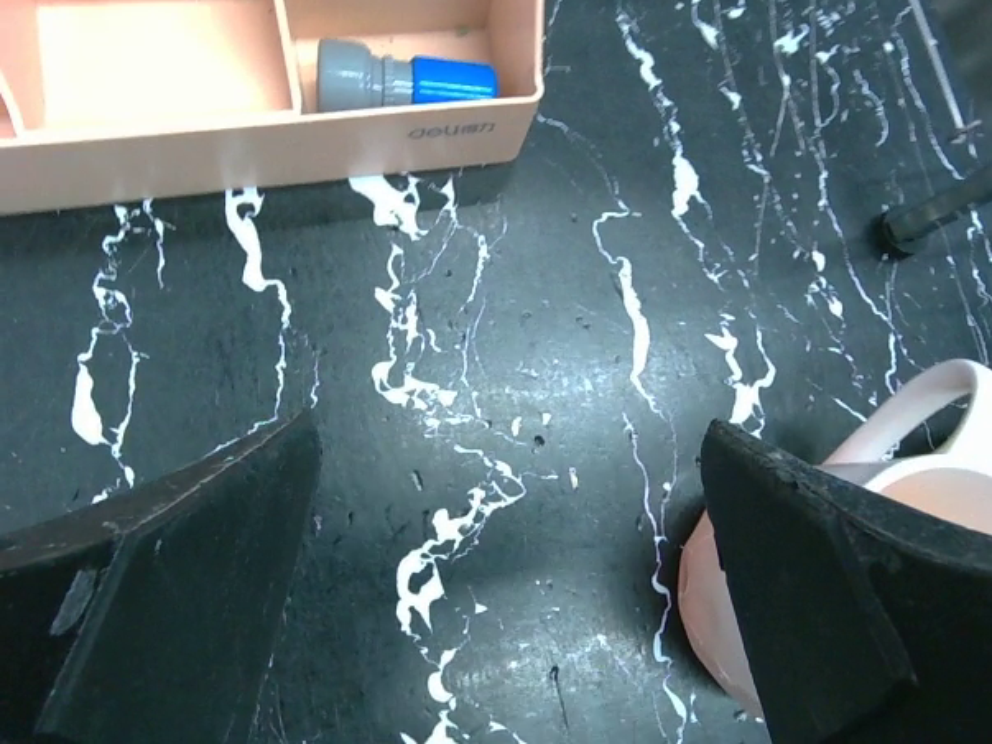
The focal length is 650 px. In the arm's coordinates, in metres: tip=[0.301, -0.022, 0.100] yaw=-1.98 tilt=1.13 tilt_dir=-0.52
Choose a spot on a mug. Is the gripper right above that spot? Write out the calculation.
Mug: at (959, 484)
Where the gripper would land: (457, 463)
Gap right in the image ~ 0.129 m
Gap up in the image ~ -0.011 m
Image right, in the arm's axes = (cos(yaw), sin(yaw)) = (cos(-1.98), sin(-1.98)) = (-0.398, -0.917)
Image up, in the arm's axes = (-sin(yaw), cos(yaw)) = (0.917, -0.398)
Move = gap right * image right + gap up * image up = 0.129 * (-0.398, -0.917) + (-0.011) * (0.917, -0.398) = (-0.061, -0.114) m
Target = tip + move = (0.301, -0.022) + (-0.061, -0.114) = (0.240, -0.136) m
Length of the move = sqrt((-0.061)**2 + (-0.114)**2) = 0.129 m
Lined up (within 0.02 m)? 0.129 >= 0.02, so no
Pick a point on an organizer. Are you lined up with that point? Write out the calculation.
Organizer: at (158, 69)
Where the gripper would land: (457, 463)
Gap right in the image ~ -0.109 m
Gap up in the image ~ 0.127 m
Image right, in the arm's axes = (cos(yaw), sin(yaw)) = (cos(-1.98), sin(-1.98)) = (-0.398, -0.917)
Image up, in the arm's axes = (-sin(yaw), cos(yaw)) = (0.917, -0.398)
Move = gap right * image right + gap up * image up = -0.109 * (-0.398, -0.917) + 0.127 * (0.917, -0.398) = (0.160, 0.049) m
Target = tip + move = (0.301, -0.022) + (0.160, 0.049) = (0.461, 0.027) m
Length of the move = sqrt(0.160**2 + 0.049**2) = 0.167 m
Lined up (within 0.02 m)? 0.167 >= 0.02, so no
